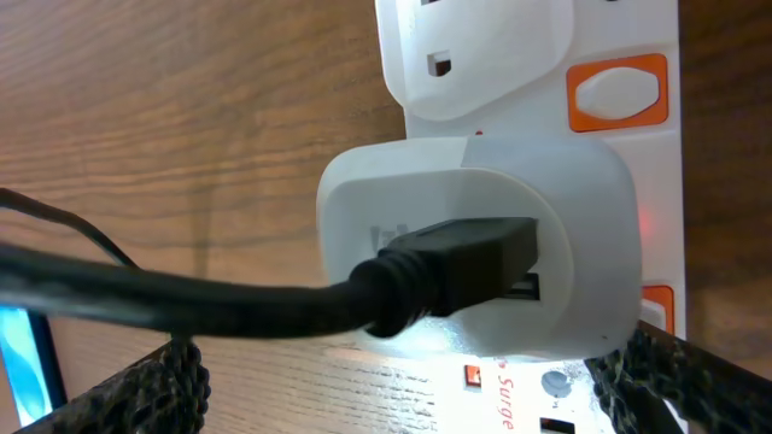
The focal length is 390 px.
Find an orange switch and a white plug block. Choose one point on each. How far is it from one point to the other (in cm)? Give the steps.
Orange switch: pixel (618, 93), depth ≈ 8.7 cm
White plug block: pixel (600, 247), depth ≈ 6.5 cm
Difference in the image plane ≈ 3.7 cm
Depth difference = 8.7 − 6.5 = 2.2 cm
Straight-line distance = √(difference in the image plane² + depth difference²) = √(3.7² + 2.2²) = 4.3 cm
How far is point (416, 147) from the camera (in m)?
0.08
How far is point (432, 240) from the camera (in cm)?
5.1
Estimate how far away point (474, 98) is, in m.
0.10
